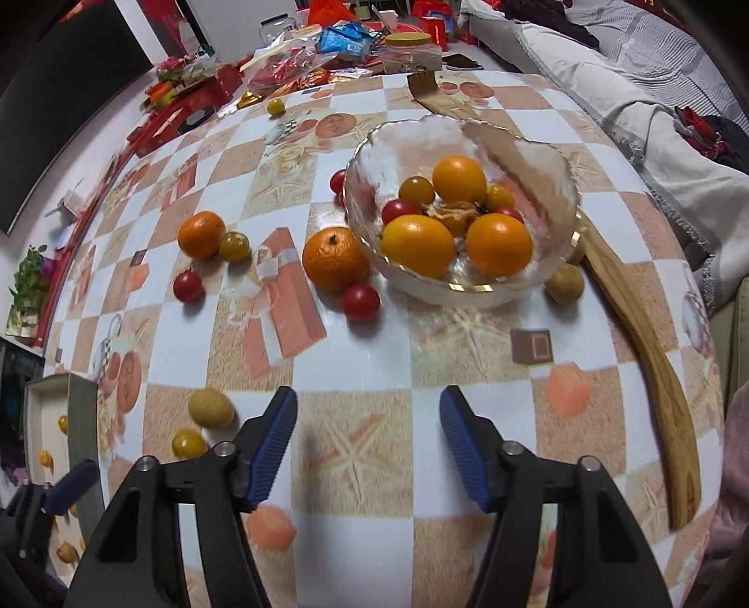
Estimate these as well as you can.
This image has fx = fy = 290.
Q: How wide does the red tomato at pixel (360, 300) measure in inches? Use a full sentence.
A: Side to side, the width of the red tomato at pixel (360, 300) is about 0.8 in.
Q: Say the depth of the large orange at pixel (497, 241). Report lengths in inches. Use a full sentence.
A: The scene depth at the large orange at pixel (497, 241) is 4.9 in.
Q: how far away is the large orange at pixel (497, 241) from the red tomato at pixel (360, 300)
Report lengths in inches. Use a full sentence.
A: The straight-line distance between the red tomato at pixel (360, 300) and the large orange at pixel (497, 241) is 2.9 in.
